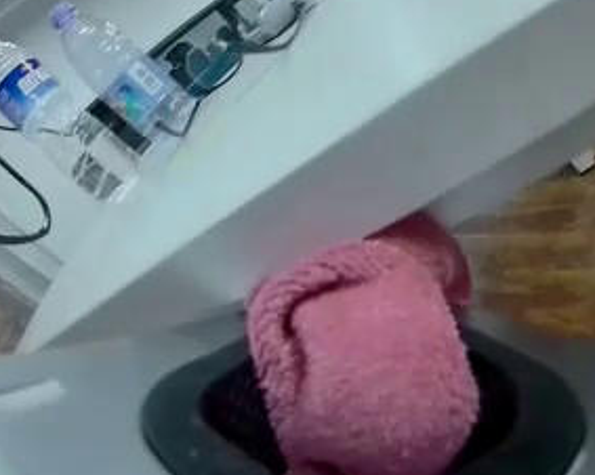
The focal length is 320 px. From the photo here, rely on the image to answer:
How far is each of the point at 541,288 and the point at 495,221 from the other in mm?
252

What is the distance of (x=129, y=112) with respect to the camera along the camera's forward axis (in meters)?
0.327

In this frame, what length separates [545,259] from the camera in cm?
66.1

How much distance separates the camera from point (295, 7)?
0.240m

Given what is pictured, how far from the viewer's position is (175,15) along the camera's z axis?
3.058m

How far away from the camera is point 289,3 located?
23.9 centimetres

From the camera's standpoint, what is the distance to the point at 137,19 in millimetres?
2845

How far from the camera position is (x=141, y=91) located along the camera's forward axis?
12.73 inches

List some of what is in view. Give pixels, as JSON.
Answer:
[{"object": "pink cloth", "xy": [362, 373]}]

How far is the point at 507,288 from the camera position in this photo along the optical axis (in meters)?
0.711

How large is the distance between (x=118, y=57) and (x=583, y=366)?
3.067ft

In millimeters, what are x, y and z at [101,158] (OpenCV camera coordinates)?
(-209, -72, 317)

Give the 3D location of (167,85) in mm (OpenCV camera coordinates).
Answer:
(-158, -166, 338)
